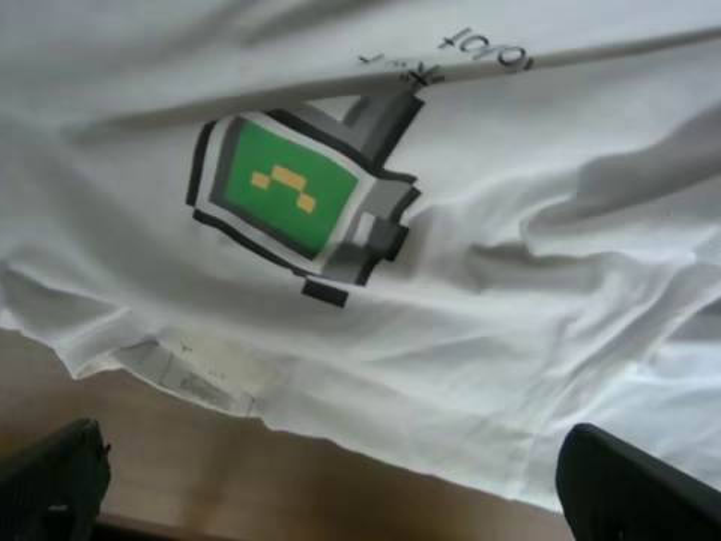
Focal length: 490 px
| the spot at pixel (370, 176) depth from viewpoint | 245mm |
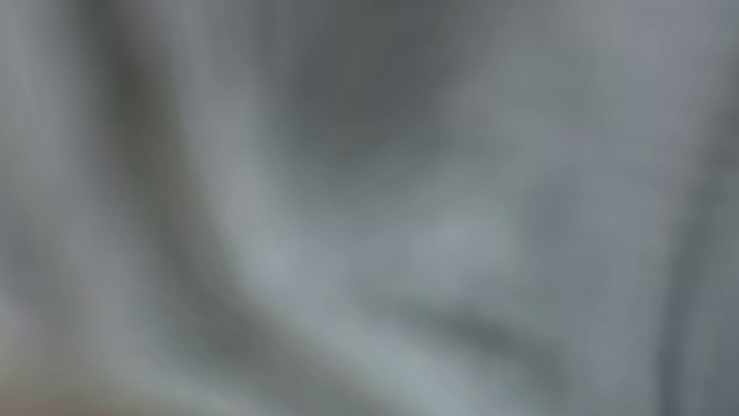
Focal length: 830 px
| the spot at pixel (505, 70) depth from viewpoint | 92mm |
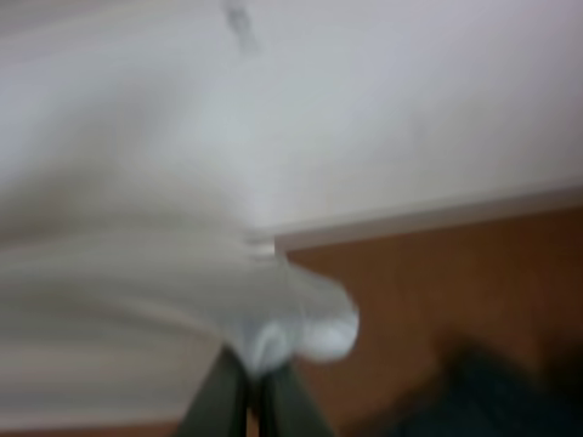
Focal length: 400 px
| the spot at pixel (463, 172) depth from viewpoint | 494mm |
